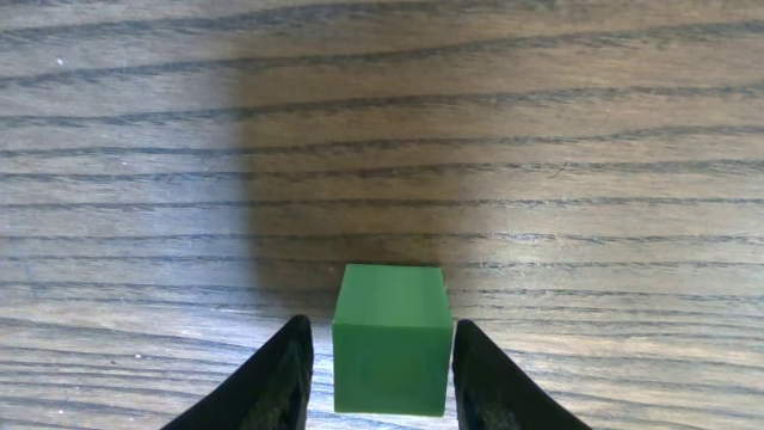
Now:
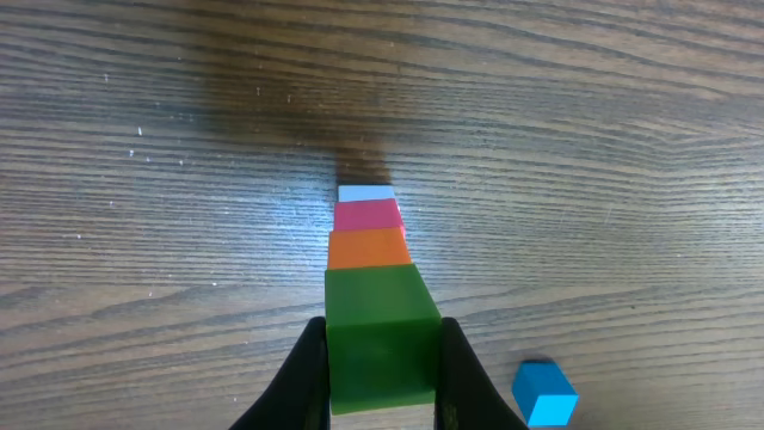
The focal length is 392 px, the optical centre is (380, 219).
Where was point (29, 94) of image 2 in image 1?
out of view
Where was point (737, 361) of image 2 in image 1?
out of view
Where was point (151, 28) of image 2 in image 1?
out of view
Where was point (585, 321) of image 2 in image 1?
out of view
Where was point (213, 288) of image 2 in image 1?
out of view
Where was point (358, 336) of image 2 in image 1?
on the gripper
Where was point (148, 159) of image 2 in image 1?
out of view
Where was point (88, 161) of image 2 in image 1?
out of view
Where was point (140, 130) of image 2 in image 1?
out of view
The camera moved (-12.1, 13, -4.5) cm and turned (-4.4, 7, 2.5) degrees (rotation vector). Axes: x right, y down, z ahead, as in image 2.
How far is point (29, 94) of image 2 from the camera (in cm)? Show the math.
Same point in image 1: out of view, so can't triangulate
Estimated depth ≈ 15.7 cm
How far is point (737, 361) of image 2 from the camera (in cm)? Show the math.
Same point in image 1: out of view, so can't triangulate
Estimated depth ≈ 27.0 cm
